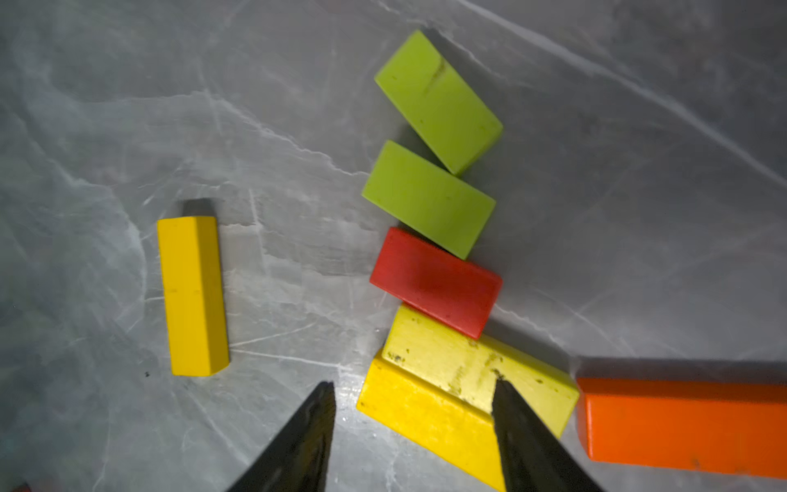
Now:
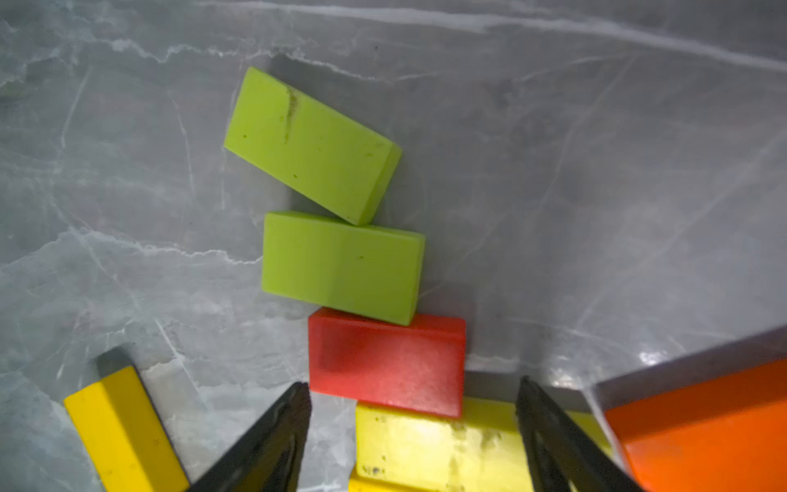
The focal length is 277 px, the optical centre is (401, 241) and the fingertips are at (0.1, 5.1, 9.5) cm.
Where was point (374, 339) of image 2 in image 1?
[434, 261]
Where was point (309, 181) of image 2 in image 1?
[430, 129]
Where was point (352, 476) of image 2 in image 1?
[376, 357]
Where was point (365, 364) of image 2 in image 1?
[420, 277]
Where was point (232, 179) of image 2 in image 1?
[358, 105]
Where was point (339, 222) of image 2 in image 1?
[440, 167]
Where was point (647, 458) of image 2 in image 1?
[599, 412]
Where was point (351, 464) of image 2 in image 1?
[373, 352]
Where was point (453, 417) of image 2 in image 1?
[472, 336]
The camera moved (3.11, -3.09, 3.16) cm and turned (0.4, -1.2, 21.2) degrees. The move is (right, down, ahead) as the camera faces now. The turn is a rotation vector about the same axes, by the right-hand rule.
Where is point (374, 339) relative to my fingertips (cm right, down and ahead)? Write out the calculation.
Same point in image 1: (434, 261)
Lens distortion: small
With the camera's turn undone = (434, 261) rotated by (-0.4, 1.2, -21.2) degrees = (445, 249)
Shift in y = 249 - 339 = -90 px
Pixels from centre = 249 - 241 = 8 px
Depth = (focal length * move down - pixels from centre * move ahead) / shift = (277 * (-3.09) - 8 * 3.16) / (-90) = (-855.93 - 25.28) / (-90) = -881.21 / (-90) = 9.8 cm
Right of the camera ≈ -1.0 cm
Down from the camera ≈ 3.2 cm
From the fingertips = (right, down, depth) - fingertips = (-1.0, 3.2, 9.8) - (0.1, 5.1, 9.5) = (-1.1, -1.9, 0.3) cm
Between the fingers? maybe
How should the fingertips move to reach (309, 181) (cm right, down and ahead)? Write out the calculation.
Same point in image 1: (430, 129)
Lens distortion: small
With the camera's turn undone = (430, 129) rotated by (-0.4, 1.2, -21.2) degrees = (394, 127)
Shift in x = 394 - 309 = 85 px
Pixels from centre = 394 - 401 = -7 px
Depth = (focal length * move right - pixels from centre * move ahead) / shift = (277 * 3.11 - (-7) * 3.16) / 85 = (861.47 - (-22.12)) / 85 = 883.59 / 85 = 10.4 cm
Right of the camera ≈ -3.5 cm
Down from the camera ≈ -2.1 cm
From the fingertips = (right, down, depth) - fingertips = (-3.5, -2.1, 10.4) - (0.1, 5.1, 9.5) = (-3.6, -7.2, 0.9) cm
Between the fingers? no
